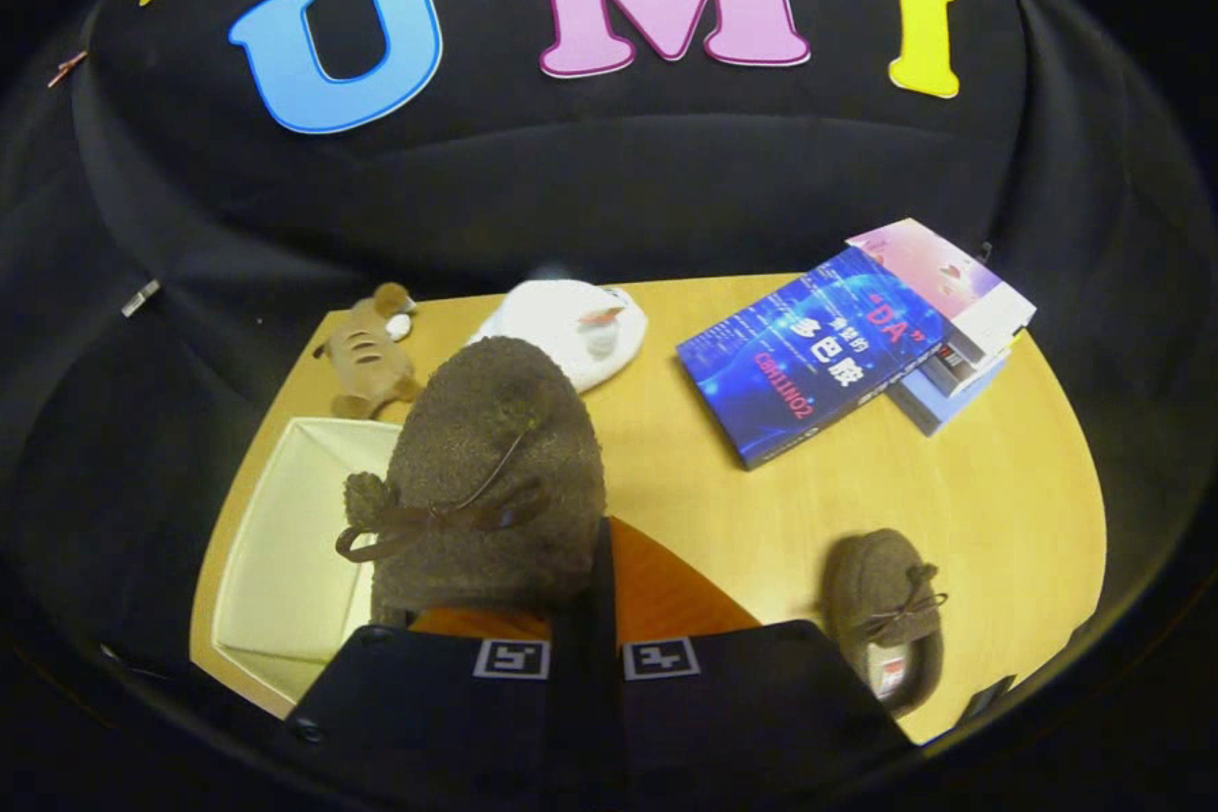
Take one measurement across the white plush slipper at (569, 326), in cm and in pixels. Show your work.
True size: about 15.5 cm
Edges: (504, 295), (634, 357)
Size in pixels = sqrt((634 - 504)^2 + (357 - 295)^2) = 144 px
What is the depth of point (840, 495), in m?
0.352
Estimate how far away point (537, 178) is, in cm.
58.5
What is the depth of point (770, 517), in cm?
35.5
